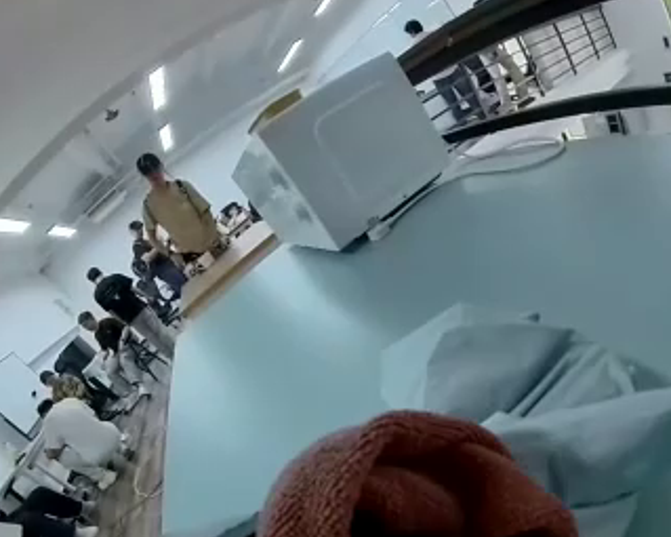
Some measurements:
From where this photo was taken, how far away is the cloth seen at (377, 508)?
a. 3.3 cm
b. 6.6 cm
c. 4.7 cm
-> b
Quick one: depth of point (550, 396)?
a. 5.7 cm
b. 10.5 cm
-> b
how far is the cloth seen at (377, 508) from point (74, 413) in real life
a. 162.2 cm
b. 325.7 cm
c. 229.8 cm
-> b
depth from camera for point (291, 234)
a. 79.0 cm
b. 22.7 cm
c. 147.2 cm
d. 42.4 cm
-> a
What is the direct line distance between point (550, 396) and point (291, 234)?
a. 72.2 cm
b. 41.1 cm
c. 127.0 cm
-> a
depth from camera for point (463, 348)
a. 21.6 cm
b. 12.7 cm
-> b
